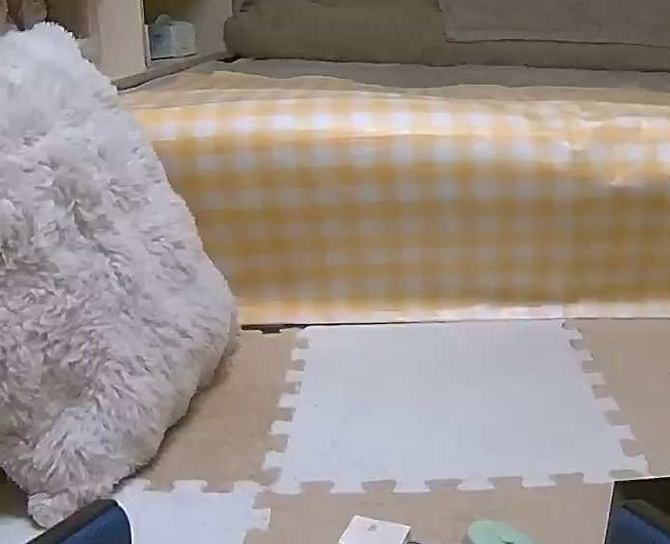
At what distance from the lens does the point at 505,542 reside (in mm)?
417

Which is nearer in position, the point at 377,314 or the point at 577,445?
the point at 577,445

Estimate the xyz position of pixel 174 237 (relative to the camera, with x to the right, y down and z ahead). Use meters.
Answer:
(-0.143, -0.031, 0.638)

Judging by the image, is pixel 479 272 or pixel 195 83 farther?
pixel 195 83

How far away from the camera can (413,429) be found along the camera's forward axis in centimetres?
59.0

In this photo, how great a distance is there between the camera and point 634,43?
1.687 metres

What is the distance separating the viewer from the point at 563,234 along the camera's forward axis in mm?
732

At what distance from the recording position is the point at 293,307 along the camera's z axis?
812mm

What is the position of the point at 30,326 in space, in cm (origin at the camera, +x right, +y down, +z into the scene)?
(-21.4, 3.5, 47.8)

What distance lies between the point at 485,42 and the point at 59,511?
1.539 m

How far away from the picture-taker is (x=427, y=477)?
20.83 inches

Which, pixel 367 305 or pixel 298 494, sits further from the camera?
pixel 367 305

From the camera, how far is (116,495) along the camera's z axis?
20.52 inches

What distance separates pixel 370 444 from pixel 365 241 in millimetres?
251

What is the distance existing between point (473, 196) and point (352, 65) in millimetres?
1108

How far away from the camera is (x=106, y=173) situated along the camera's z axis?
1.901 ft

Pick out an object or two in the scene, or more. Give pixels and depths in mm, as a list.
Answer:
- white cube (373,543): 432 mm
- yellow checked cover (519,202): 716 mm

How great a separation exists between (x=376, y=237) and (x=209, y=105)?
22.5 centimetres
